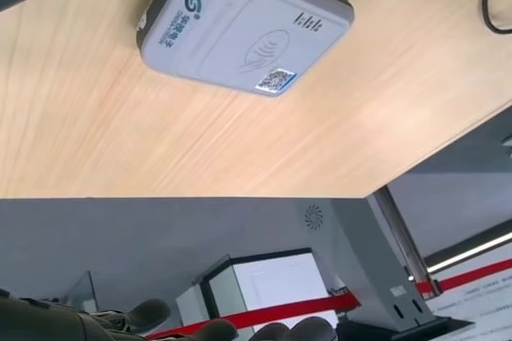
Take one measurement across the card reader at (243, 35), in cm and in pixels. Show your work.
Real size ~ 13.4 cm
Opposite edges: (137, 35), (341, 35)
Size in pixels = 341 - 137 = 204 px
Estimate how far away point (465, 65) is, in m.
0.444
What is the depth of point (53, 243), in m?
2.427
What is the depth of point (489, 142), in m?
3.087
